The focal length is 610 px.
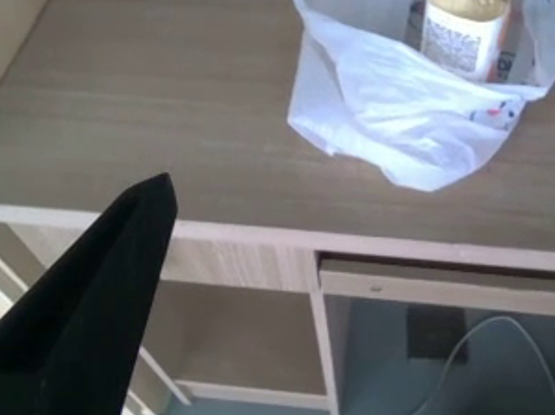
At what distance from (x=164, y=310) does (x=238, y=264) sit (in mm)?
425

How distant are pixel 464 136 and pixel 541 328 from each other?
31.61 inches

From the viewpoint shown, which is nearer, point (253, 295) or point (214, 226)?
point (214, 226)

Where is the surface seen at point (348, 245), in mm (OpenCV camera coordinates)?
(57, 31, 487)

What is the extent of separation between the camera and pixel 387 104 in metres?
0.458

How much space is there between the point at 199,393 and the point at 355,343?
0.952 feet

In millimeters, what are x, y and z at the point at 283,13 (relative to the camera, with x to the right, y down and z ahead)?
(7, -198, 639)

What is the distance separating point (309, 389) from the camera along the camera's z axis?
1002mm

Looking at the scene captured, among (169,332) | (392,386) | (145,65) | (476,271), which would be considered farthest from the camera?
(392,386)

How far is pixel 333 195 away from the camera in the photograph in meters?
0.502

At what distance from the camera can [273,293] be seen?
1.100 m

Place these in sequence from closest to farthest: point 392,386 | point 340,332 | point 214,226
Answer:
point 214,226 → point 340,332 → point 392,386

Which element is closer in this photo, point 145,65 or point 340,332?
point 145,65

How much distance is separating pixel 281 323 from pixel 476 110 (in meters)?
0.691

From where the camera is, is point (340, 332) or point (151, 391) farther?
point (151, 391)

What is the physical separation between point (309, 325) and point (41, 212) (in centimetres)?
62.4

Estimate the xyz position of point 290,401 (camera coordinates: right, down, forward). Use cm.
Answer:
(2.4, 32.7, 104.1)

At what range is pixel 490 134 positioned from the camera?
0.472 meters

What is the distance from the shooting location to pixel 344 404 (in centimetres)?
107.6

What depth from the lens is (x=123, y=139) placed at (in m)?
0.556

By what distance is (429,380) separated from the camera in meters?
1.079

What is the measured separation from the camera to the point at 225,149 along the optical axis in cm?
54.0

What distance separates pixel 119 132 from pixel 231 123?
9.7 centimetres
